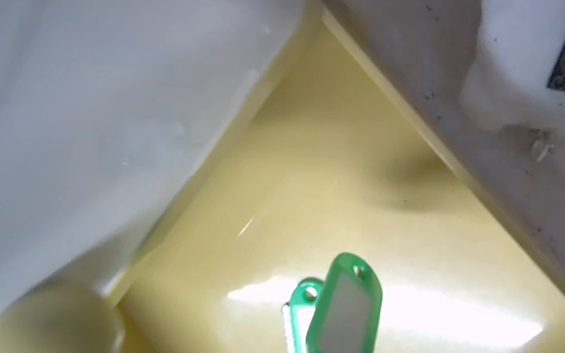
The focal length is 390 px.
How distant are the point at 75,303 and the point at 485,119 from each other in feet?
0.443

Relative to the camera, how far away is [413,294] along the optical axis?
0.556ft

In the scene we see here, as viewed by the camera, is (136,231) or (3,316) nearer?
(3,316)

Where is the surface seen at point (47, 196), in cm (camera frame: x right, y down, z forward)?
(-4.0, 0.3, 7.3)

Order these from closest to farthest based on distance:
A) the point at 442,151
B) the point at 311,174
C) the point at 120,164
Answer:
the point at 120,164 < the point at 442,151 < the point at 311,174

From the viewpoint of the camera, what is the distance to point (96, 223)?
0.094m

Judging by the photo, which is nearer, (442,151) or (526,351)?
(442,151)

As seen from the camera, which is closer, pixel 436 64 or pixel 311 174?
pixel 436 64

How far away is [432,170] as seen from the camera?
158mm

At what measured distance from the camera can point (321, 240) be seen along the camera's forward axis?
18.3 centimetres

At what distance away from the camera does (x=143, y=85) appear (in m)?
0.070

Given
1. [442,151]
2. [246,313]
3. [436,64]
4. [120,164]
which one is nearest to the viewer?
[120,164]

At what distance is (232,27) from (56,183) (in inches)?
1.60

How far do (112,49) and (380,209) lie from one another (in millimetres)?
133

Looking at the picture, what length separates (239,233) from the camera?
20.0 cm

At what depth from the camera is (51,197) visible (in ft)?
0.244

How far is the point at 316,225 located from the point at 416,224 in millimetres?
45

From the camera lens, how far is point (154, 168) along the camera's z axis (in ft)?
0.310

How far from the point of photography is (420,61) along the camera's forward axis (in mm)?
154

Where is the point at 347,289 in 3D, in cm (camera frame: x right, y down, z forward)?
(2.1, 3.2, 12.0)

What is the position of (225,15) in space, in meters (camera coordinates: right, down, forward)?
(-0.010, -0.028, 0.073)

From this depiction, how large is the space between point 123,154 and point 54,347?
4.6cm
